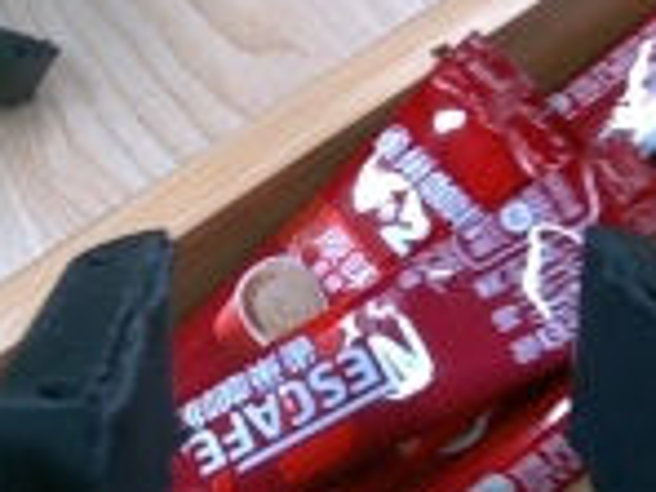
the top red sachet at pixel <401, 347> vs the surface at <33, 467> nearer camera	the surface at <33, 467>
farther from viewpoint the surface at <622, 157> vs the surface at <365, 2>	the surface at <365, 2>
lens-to-surface at <312, 6> distance	27.0 centimeters
the surface at <237, 24> compared to the surface at <525, 277>, nearer	the surface at <525, 277>
camera depth of the surface at <644, 454>	8.5 centimeters
3D distance between the surface at <644, 454> and the top red sachet at pixel <401, 347>	5.8 centimeters
line length the surface at <622, 157> to the surface at <312, 6>	13.1 centimeters
